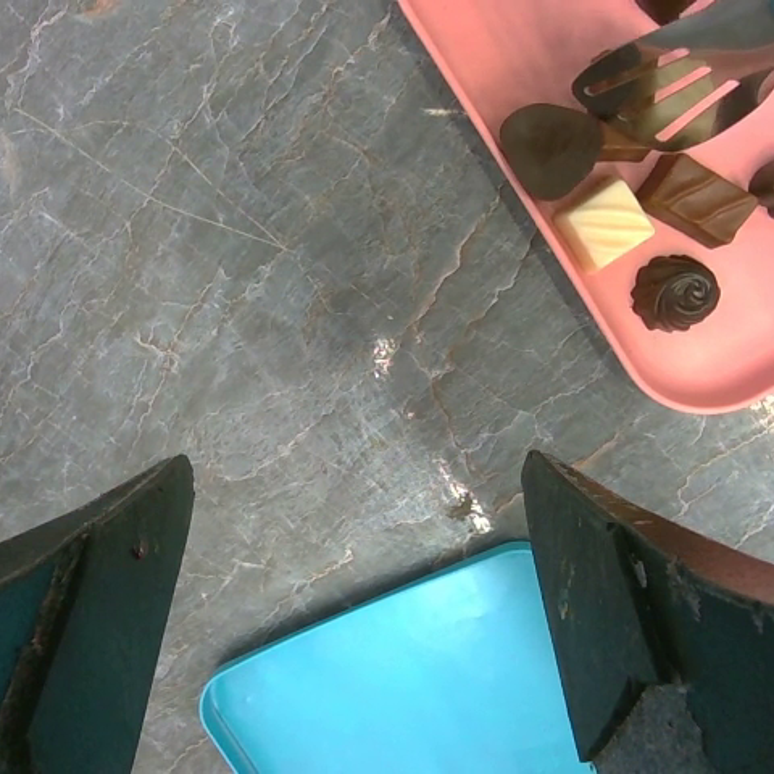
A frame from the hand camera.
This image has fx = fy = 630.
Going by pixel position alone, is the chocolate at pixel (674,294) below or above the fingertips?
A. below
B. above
B

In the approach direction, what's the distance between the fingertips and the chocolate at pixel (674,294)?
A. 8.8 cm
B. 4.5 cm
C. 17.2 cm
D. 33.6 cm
A

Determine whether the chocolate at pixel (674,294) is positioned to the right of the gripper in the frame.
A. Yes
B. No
A

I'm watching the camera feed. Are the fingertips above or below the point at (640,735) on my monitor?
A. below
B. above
B

